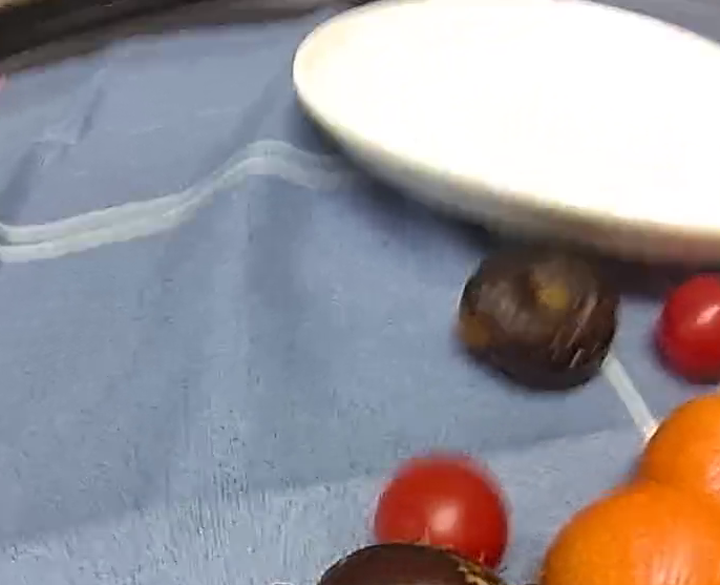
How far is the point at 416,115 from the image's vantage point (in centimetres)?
28.8

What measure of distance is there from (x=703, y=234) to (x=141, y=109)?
28.0 centimetres

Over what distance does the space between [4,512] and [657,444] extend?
6.46 inches

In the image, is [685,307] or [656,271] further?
[656,271]

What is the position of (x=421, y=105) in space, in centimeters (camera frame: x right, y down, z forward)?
(2.7, -8.9, 29.5)

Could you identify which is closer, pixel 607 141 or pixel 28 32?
pixel 607 141

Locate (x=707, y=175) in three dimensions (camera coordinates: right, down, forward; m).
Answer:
(0.152, -0.060, 0.257)

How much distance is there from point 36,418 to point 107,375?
2.5cm

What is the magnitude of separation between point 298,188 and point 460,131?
0.264 feet

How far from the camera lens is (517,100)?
0.305 metres

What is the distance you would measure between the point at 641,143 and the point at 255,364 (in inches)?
8.20

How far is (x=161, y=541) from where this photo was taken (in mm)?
139

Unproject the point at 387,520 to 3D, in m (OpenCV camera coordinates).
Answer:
(0.005, 0.045, 0.123)

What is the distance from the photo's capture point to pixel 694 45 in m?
0.329

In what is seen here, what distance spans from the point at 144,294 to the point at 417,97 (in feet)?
0.540

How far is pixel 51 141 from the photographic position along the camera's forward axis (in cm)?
30.8

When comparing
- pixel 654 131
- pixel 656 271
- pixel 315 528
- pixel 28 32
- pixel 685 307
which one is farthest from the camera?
pixel 28 32

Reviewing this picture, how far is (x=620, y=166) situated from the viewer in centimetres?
25.9

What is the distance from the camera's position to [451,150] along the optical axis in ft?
0.862

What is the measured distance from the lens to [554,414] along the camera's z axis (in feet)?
0.543

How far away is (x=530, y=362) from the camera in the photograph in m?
0.165

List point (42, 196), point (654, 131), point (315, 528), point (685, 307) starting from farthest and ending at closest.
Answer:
1. point (654, 131)
2. point (42, 196)
3. point (685, 307)
4. point (315, 528)
